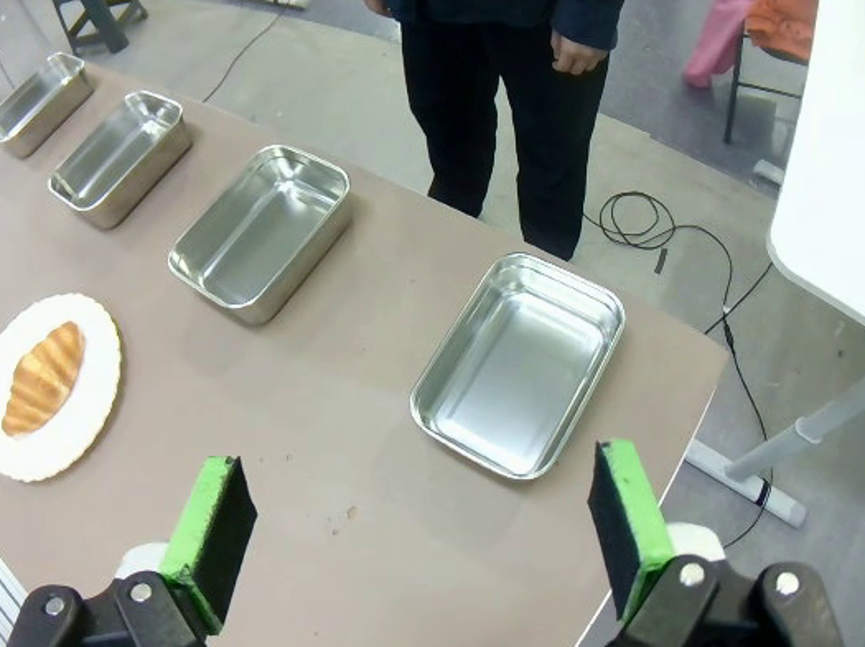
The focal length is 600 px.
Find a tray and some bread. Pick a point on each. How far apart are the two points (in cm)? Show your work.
Tray: at (506, 386), depth: about 52.5 cm
Bread: at (45, 374), depth: about 55.4 cm
Difference in the image plane: about 47.3 cm
Depth difference = 55.4 - 52.5 = 2.9 cm
Distance = sqrt(difference in the image plane^2 + depth difference^2) = sqrt(47.3^2 + 2.9^2) = 47.4 cm
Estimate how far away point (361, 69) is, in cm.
206.4
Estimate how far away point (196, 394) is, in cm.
56.4
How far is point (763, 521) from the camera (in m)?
1.19
